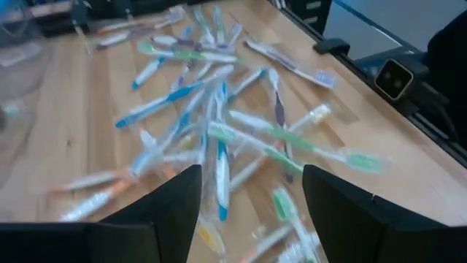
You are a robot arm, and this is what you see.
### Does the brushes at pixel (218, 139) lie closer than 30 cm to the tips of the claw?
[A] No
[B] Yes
B

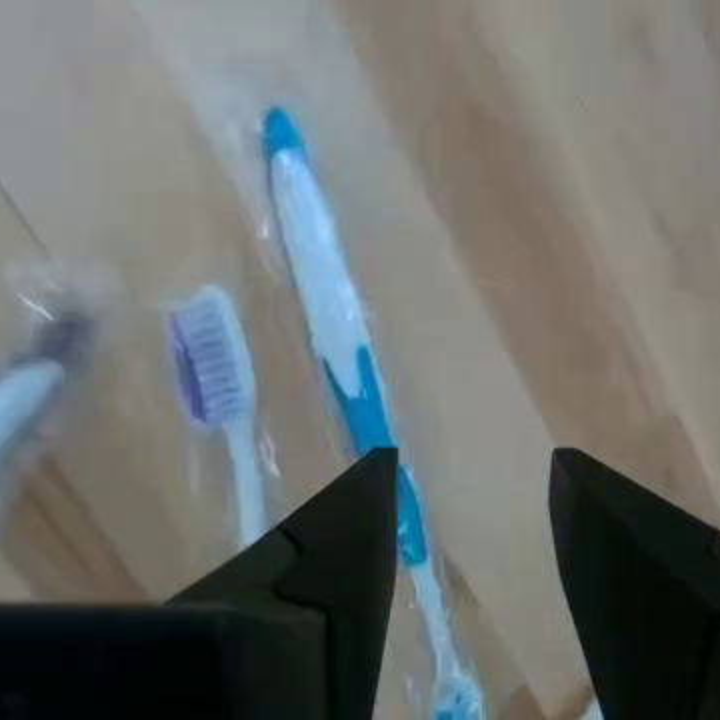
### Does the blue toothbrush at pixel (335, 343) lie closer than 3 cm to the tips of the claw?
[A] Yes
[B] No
B

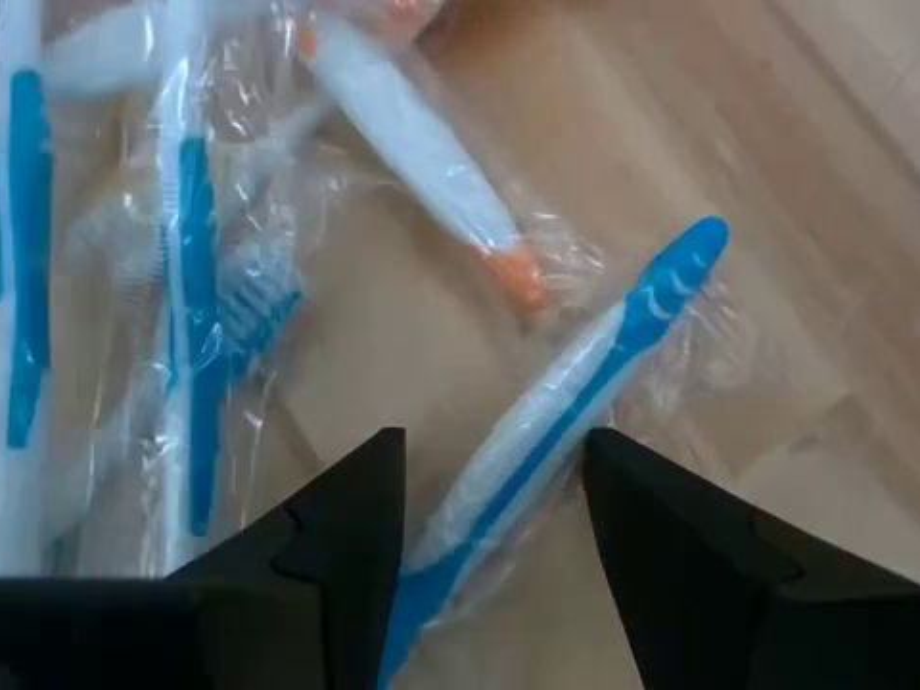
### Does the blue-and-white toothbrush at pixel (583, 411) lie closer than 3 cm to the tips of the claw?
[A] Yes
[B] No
A

